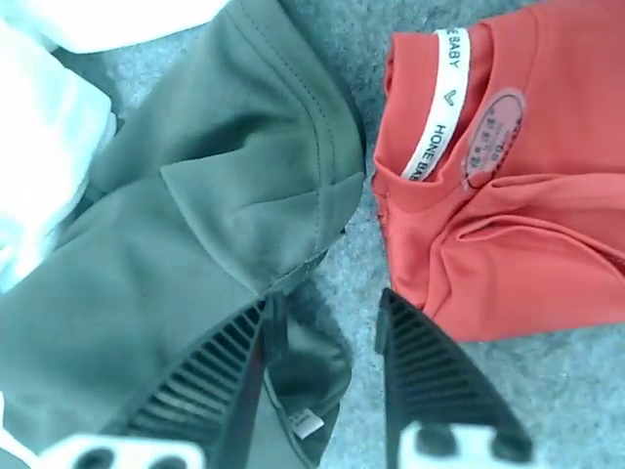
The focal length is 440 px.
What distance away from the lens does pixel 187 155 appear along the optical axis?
0.546 feet

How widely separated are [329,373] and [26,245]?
139 mm

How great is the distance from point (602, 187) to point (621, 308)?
0.055m

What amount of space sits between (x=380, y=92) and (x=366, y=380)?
140 millimetres

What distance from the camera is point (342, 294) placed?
0.209m

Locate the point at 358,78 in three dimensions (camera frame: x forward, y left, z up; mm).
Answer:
(176, -19, 63)

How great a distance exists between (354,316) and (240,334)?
11.3 centimetres

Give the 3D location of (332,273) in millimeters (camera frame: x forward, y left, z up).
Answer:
(205, -10, -18)

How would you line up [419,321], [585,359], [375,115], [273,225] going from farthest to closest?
1. [585,359]
2. [375,115]
3. [273,225]
4. [419,321]

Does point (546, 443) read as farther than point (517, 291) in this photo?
Yes

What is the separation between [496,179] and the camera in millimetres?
164

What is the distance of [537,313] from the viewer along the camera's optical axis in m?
0.190

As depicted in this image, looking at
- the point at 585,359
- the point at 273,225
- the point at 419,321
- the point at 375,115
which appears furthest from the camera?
the point at 585,359

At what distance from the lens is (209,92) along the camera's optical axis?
15.9 centimetres

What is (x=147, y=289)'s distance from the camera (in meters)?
0.144

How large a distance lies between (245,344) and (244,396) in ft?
0.043

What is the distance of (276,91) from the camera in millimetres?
163

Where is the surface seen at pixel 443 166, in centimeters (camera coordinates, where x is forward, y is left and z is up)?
(14.9, -4.5, 2.3)

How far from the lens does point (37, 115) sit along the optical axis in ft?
0.489

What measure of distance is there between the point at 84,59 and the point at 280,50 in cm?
7.9

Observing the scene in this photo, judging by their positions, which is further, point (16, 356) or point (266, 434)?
point (266, 434)

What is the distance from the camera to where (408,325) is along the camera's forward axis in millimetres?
111

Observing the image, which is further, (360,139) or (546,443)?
(546,443)
